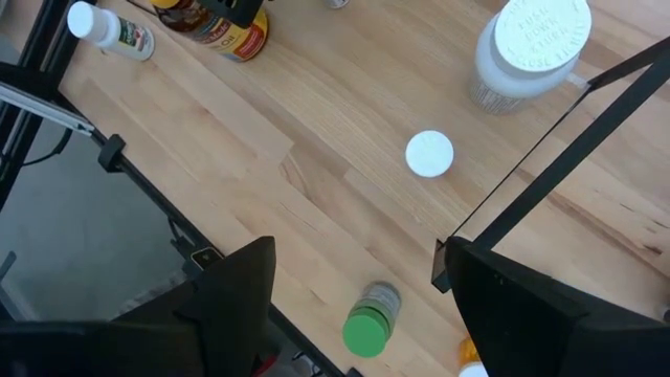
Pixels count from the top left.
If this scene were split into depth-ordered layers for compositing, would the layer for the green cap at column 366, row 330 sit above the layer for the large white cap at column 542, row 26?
no
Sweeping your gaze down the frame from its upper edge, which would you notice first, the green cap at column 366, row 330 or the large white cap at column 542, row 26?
the large white cap
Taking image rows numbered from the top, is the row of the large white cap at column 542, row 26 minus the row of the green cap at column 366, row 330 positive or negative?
negative
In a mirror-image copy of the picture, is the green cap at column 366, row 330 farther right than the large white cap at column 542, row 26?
yes
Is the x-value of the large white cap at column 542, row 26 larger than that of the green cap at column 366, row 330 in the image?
yes
